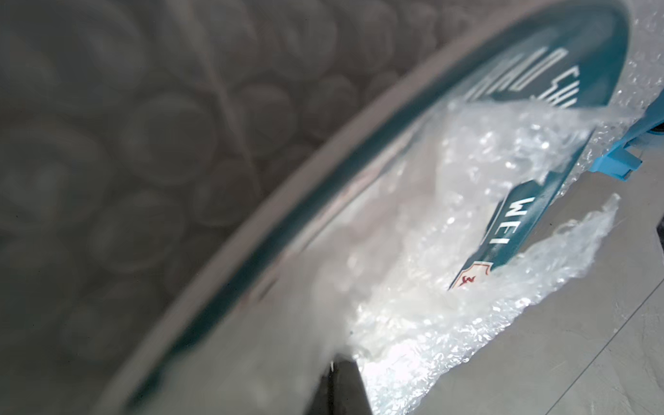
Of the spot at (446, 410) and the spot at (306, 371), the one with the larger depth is the spot at (446, 410).
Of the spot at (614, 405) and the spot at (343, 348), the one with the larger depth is the spot at (614, 405).
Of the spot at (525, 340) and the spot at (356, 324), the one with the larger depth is the spot at (525, 340).
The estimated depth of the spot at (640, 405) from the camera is 23.8in.
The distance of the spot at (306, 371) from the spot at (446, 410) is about 33.1in.
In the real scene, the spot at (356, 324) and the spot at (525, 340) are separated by 30.2in, point to point.
